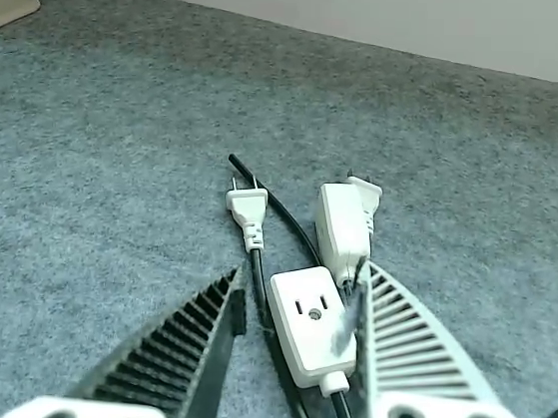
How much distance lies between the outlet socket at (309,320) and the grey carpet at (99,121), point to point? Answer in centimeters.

19.9 cm

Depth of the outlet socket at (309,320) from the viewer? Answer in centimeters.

18.4 cm

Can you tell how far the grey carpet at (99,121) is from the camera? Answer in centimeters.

29.3 cm

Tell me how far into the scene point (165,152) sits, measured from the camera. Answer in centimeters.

28.0 cm

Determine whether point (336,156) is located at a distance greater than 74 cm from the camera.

No

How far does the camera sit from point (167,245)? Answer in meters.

0.230 m

